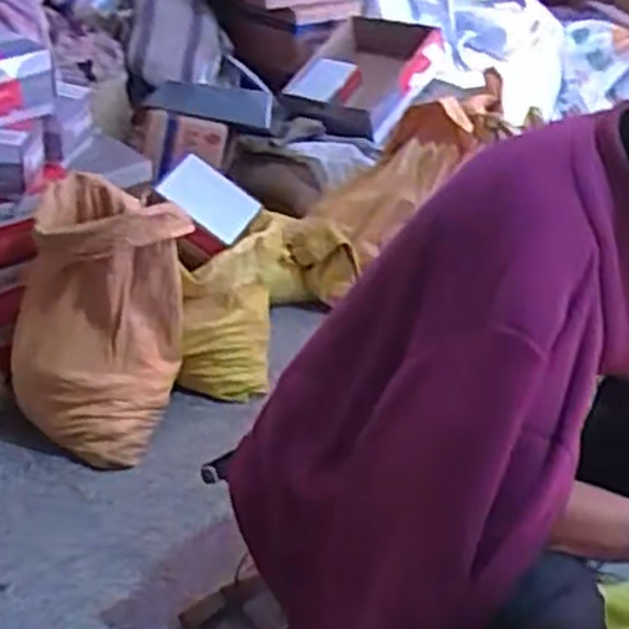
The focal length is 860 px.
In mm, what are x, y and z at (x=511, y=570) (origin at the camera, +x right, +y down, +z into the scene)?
(175, 227, 762)

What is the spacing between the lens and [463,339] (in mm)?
813

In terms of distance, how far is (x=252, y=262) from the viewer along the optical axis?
63.62 inches

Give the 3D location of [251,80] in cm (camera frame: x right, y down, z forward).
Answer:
(-15.9, -58.9, 216.6)

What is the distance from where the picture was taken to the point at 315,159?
7.183 ft

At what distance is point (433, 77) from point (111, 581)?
171.6 centimetres

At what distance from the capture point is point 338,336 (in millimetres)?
992

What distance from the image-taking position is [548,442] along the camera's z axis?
0.755 metres

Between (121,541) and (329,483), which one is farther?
(121,541)

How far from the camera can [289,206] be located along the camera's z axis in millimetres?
2331

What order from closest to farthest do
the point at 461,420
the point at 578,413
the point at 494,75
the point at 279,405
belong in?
the point at 578,413 < the point at 461,420 < the point at 279,405 < the point at 494,75

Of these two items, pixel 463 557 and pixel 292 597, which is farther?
pixel 292 597

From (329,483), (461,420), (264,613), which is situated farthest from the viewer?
(264,613)

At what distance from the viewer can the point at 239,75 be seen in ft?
7.247

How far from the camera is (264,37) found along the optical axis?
2538 millimetres

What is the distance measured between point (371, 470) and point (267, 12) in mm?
1866

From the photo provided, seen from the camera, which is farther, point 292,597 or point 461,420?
point 292,597

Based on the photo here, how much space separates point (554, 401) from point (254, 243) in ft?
3.120

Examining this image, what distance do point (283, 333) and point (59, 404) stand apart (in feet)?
2.364

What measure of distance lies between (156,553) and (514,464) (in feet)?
2.630

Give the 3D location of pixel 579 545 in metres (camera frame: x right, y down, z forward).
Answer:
(0.244, 0.212, 0.789)

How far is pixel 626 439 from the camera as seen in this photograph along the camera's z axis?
43.45 inches

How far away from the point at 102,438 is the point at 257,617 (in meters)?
0.492
